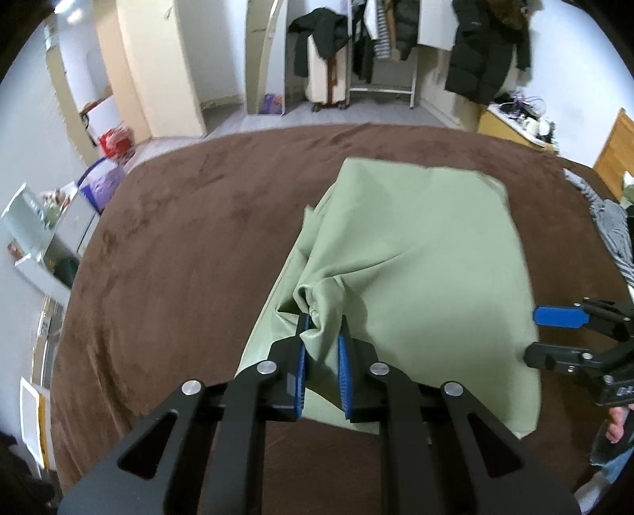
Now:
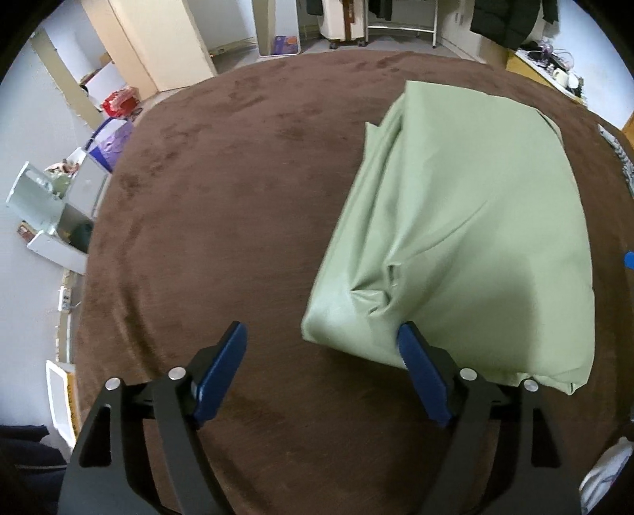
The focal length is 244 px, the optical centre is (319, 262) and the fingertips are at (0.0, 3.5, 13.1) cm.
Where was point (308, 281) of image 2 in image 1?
[241, 344]
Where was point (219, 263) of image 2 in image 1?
[173, 322]
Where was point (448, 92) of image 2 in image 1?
[384, 168]
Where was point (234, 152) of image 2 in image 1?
[195, 226]
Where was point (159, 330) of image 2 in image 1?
[123, 368]
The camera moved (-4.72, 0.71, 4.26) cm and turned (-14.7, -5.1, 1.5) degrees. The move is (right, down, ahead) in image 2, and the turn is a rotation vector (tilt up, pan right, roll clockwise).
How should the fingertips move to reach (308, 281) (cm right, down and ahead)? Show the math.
Same point in image 1: (241, 344)
Lens distortion: too large to triangulate
Estimated depth: about 19.5 cm
Right of the camera = (x - centre x) * depth / focal length = (308 - 319) * 19.5 / 244 = -0.9 cm
Down from the camera = (y - centre y) * depth / focal length = (281 - 262) * 19.5 / 244 = 1.5 cm
From the fingertips = (right, down, depth) - fingertips = (-0.9, 1.5, 19.5) - (0.0, 3.5, 13.1) = (-0.9, -2.0, 6.4) cm
Would closing now pinch that exact spot? no
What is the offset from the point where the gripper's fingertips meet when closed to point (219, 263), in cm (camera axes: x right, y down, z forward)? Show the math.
Same point in image 1: (173, 322)
Lens distortion: too large to triangulate
Estimated depth: about 20.4 cm
Right of the camera: about -8.9 cm
Down from the camera: about 0.1 cm
From the fingertips = (right, down, depth) - fingertips = (-8.9, 0.1, 20.4) - (0.0, 3.5, 13.1) = (-8.9, -3.4, 7.3) cm
Would closing now pinch that exact spot? no
